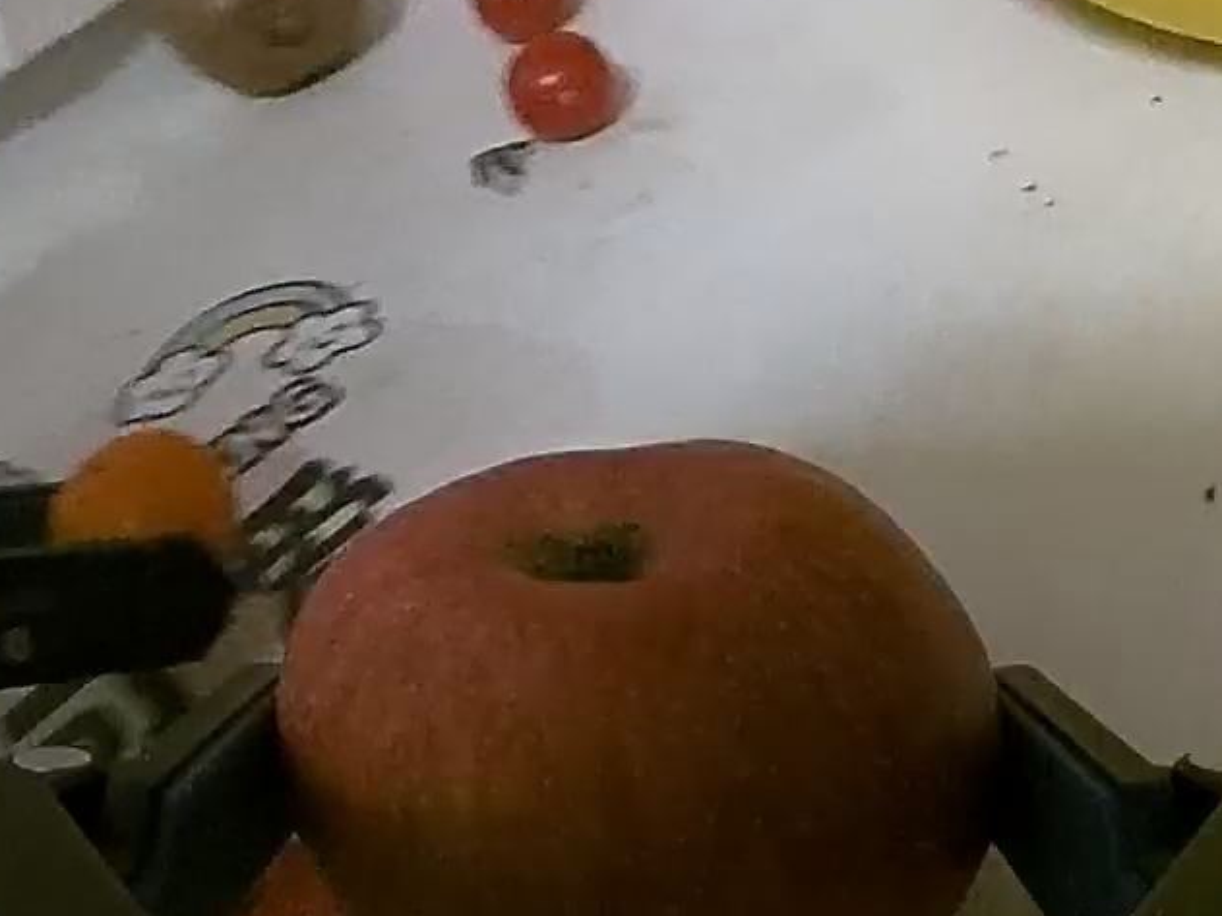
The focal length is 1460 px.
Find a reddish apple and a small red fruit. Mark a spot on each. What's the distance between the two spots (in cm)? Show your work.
Reddish apple: pixel (641, 736), depth ≈ 10.5 cm
Small red fruit: pixel (566, 90), depth ≈ 31.7 cm
Difference across the image ≈ 8.7 cm
Depth difference = 31.7 − 10.5 = 21.2 cm
Total distance = √(difference across the image² + depth difference²) = √(8.7² + 21.2²) = 22.9 cm
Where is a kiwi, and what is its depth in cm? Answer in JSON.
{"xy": [254, 2], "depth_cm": 36.4}
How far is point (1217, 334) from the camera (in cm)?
22.6
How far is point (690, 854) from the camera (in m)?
0.102
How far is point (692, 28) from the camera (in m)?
0.354
